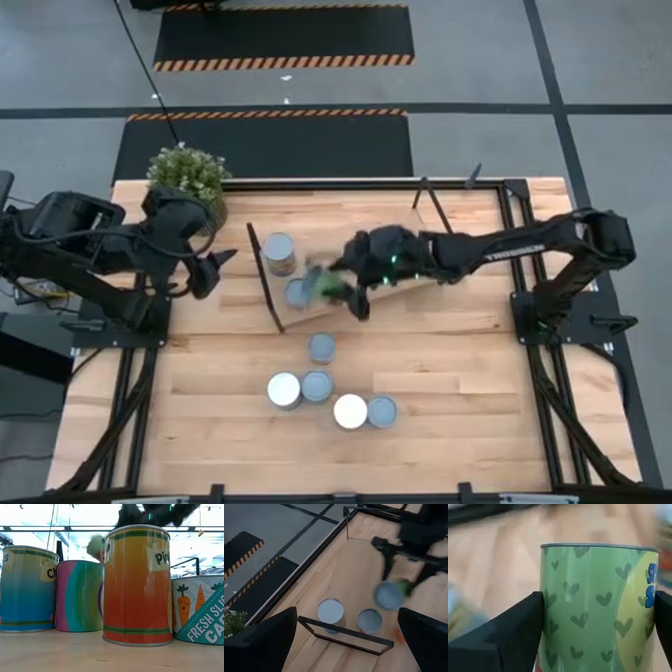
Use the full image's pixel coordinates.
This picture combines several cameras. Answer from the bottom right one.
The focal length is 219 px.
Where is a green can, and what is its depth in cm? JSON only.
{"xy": [597, 607], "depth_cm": 8.6}
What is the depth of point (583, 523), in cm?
44.3
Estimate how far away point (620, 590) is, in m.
0.09
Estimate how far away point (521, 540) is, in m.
0.45
